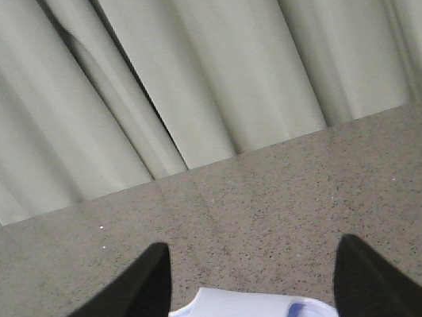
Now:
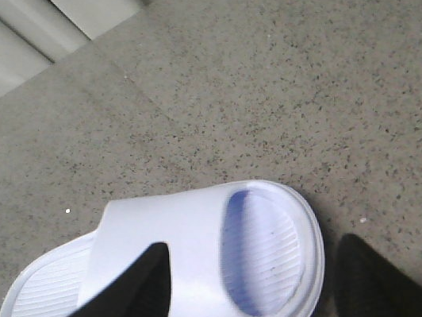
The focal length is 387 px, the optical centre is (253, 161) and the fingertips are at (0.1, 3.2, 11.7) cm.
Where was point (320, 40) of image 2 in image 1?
[371, 209]
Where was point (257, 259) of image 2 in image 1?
out of view
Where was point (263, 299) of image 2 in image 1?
out of view
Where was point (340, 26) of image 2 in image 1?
[388, 203]
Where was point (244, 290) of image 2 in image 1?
out of view
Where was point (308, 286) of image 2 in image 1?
out of view
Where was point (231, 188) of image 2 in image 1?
[292, 299]
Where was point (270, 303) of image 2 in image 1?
out of view
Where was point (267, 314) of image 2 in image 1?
out of view
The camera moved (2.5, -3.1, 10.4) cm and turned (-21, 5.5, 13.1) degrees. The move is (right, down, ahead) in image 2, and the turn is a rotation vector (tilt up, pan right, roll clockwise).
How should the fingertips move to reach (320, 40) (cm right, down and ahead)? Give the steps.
In image 1: (371, 209)
Lens distortion: small
With the camera's turn undone = (371, 209) rotated by (21, -5.5, -13.1) degrees = (326, 42)
Disparity in x = 326 - 320 = 6 px, too small to triangulate
Depth by eye ≈ 31.8 cm
Right of the camera ≈ 5.4 cm
Down from the camera ≈ -9.8 cm
From the fingertips = (right, down, depth) - fingertips = (5.4, -9.8, 31.8) - (0.1, 3.2, 11.7) = (5.3, -13.0, 20.1) cm
Between the fingers? no
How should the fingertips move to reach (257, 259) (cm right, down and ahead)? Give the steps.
In image 1: out of view, so can't triangulate
Depth by eye ≈ 21.7 cm
Right of the camera = (x - centre x) * depth / focal length = (257 - 253) * 21.7 / 387 = 0.2 cm
Down from the camera = (y - centre y) * depth / focal length = (259 - 161) * 21.7 / 387 = 5.5 cm
From the fingertips = (right, down, depth) - fingertips = (0.2, 5.5, 21.7) - (0.1, 3.2, 11.7) = (0.1, 2.3, 10.0) cm
Between the fingers? no
